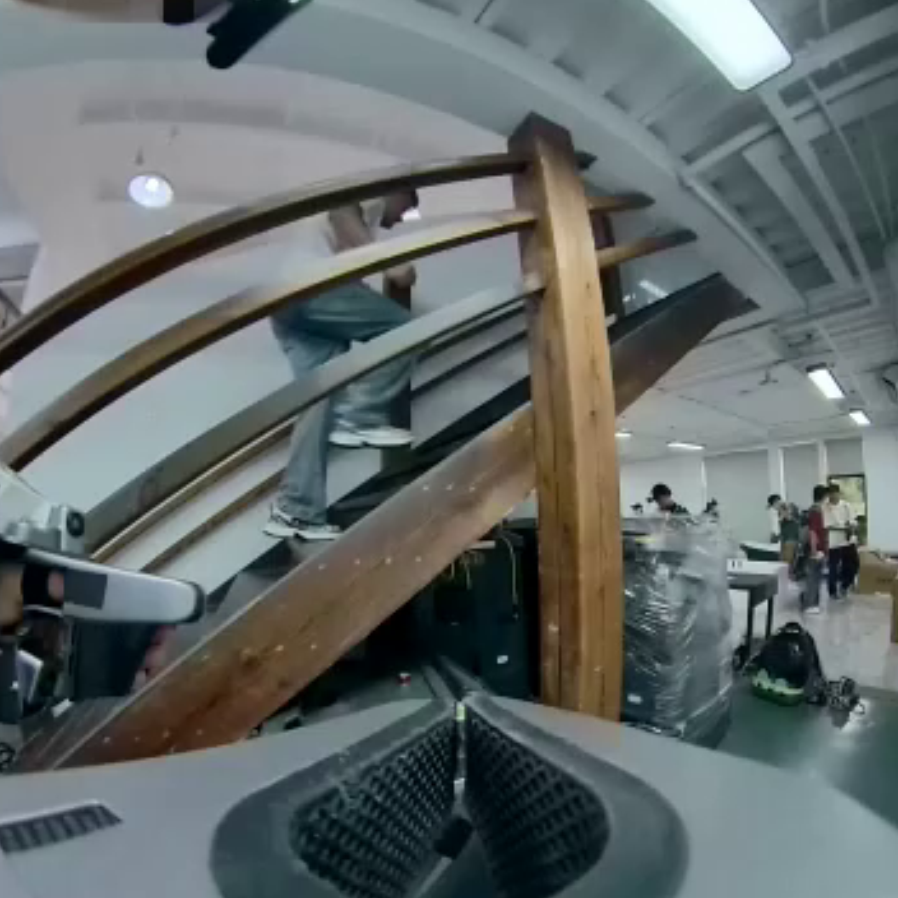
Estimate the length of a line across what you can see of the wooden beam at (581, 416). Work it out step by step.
Real size ≈ 19.3 cm
Edges: (536, 419), (613, 414)
Apparent size = √((613 - 536)² + (419 - 414)²) = 77 px
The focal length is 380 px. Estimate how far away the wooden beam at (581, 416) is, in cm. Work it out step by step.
Distance from the camera = focal length × real size / apparent size = 380 × 19.3 / 77 = 95.2 cm
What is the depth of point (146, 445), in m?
1.568
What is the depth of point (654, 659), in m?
1.288
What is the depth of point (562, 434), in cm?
90.4
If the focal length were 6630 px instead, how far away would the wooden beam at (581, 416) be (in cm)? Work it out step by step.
Distance from the camera = focal length × real size / apparent size = 6630 × 19.3 / 77 = 1661.8 cm
